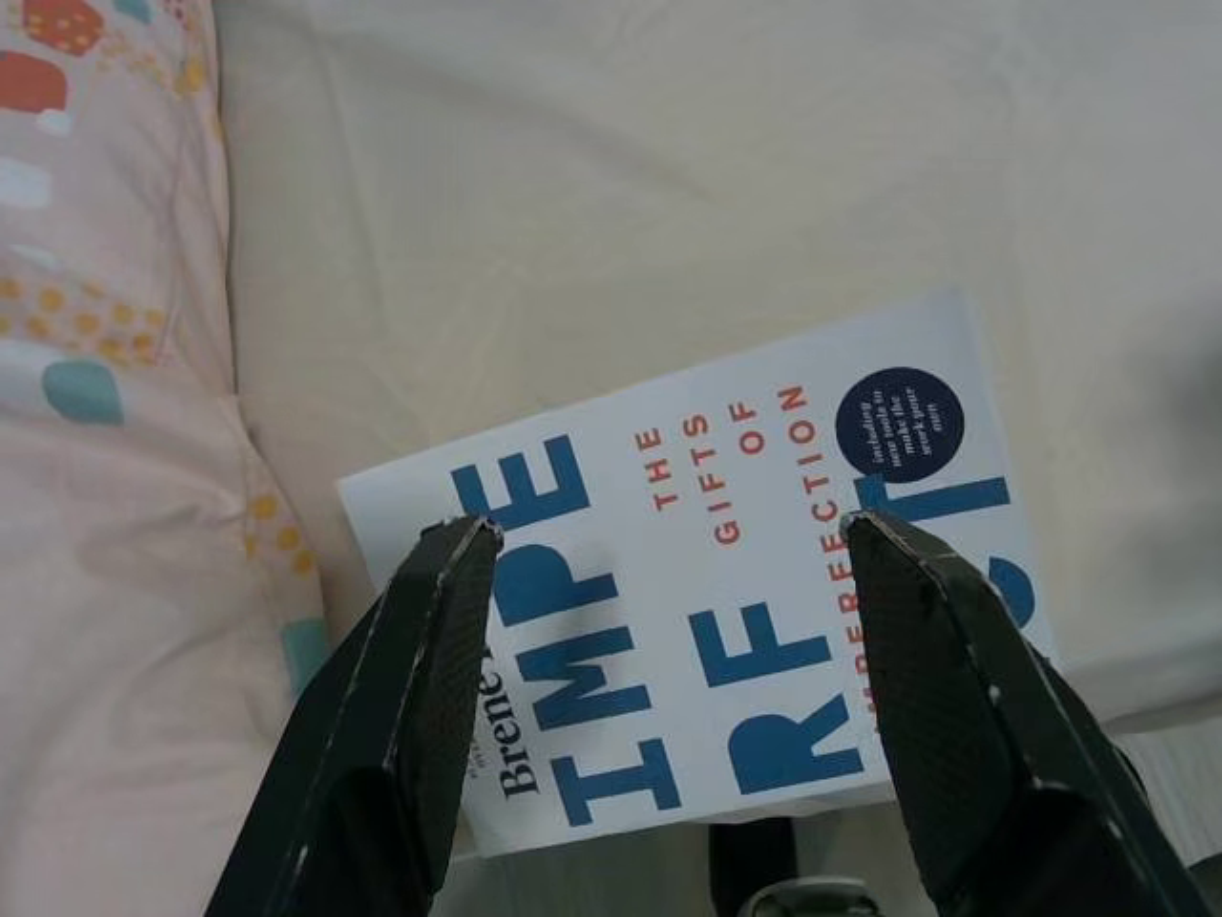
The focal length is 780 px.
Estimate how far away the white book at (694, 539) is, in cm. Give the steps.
Physical span ≈ 14.7 cm
Opposite edges: (647, 382), (778, 812)
Apparent span = √((778 − 647)² + (812 − 382)²) = 450 px
Distance = focal length × physical span ÷ apparent span = 780 × 14.7 ÷ 450 = 25.5 cm
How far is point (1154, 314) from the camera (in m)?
0.273
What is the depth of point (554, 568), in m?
0.252
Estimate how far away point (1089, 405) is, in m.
0.269
